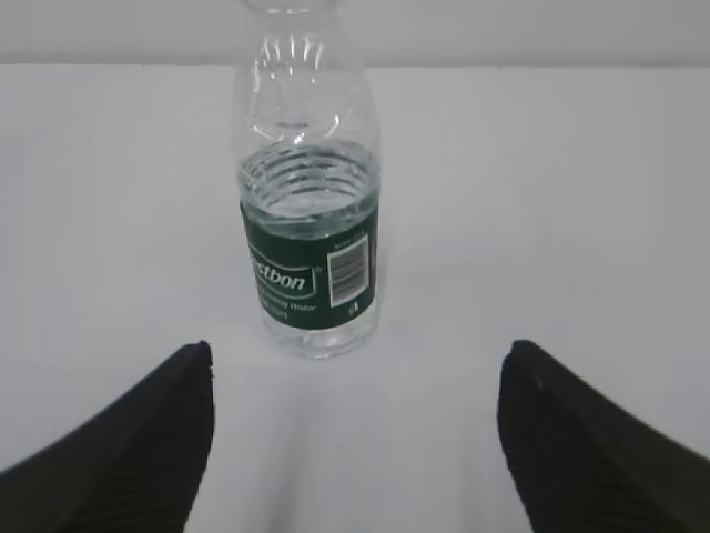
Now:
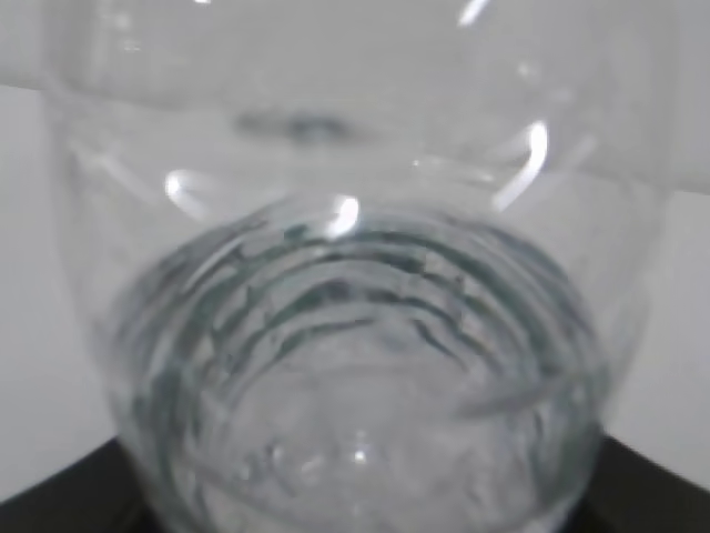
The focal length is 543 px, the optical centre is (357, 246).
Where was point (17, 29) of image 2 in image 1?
out of view
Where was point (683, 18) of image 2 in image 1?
out of view
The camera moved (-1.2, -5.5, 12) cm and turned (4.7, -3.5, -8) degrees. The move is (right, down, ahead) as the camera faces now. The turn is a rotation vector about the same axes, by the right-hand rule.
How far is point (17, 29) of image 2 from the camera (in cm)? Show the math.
Same point in image 1: out of view, so can't triangulate
Depth by eye ≈ 45.9 cm
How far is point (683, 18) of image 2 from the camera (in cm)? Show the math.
Same point in image 1: out of view, so can't triangulate
Depth by eye ≈ 35.2 cm
